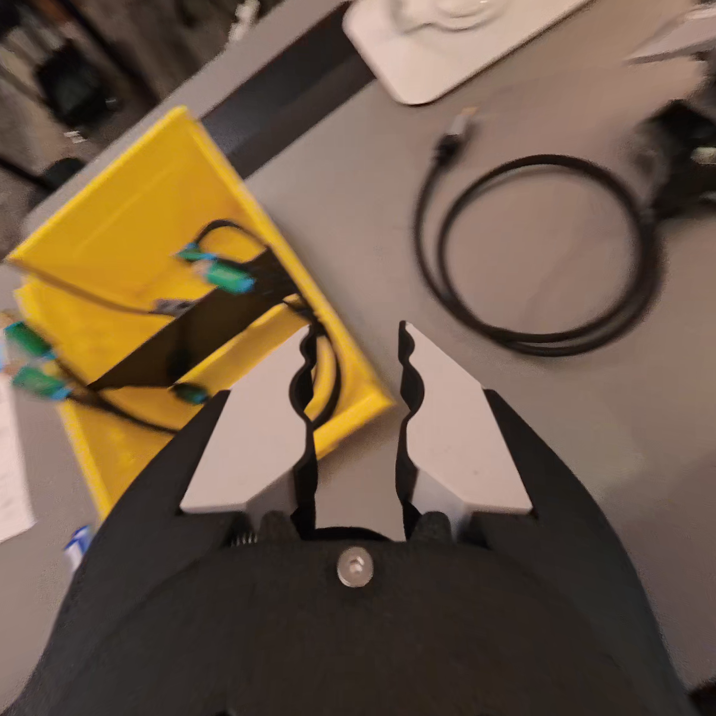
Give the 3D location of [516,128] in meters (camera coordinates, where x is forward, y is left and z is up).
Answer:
(0.289, -0.152, 0.221)

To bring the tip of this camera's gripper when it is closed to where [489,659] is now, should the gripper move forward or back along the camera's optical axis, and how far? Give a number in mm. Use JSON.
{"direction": "back", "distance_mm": 112}

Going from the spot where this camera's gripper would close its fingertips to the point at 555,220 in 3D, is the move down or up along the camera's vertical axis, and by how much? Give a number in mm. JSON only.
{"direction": "up", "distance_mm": 108}

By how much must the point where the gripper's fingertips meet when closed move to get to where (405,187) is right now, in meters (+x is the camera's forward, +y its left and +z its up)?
(0.154, -0.048, 0.158)

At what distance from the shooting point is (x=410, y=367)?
0.102 metres

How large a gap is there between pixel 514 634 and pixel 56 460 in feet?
1.703

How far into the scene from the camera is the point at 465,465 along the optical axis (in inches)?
2.76

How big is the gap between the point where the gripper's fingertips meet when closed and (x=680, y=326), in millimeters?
268

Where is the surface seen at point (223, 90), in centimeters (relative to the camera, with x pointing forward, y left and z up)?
(37.7, 16.9, 33.6)

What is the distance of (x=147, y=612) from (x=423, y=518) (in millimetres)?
47

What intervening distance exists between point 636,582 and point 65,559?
20.49 inches

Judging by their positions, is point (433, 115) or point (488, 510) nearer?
point (488, 510)

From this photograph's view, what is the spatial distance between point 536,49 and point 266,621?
0.465m

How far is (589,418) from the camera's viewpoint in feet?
0.792

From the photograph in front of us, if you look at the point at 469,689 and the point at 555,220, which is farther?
the point at 555,220

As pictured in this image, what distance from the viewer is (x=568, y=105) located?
28.1 cm

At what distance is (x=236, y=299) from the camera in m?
0.263

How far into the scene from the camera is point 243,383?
96mm

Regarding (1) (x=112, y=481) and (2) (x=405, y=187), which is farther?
(2) (x=405, y=187)

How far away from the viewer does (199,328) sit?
10.46 inches

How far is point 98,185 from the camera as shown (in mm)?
258

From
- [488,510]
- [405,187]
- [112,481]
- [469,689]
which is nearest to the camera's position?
[469,689]

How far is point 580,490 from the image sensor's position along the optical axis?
6.5 centimetres

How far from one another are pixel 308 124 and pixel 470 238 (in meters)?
0.230

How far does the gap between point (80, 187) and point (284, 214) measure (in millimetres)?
314

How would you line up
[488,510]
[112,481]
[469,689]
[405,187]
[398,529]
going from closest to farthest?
[469,689] < [488,510] < [112,481] < [398,529] < [405,187]

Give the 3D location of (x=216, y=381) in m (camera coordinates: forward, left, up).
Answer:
(0.318, 0.150, -0.025)
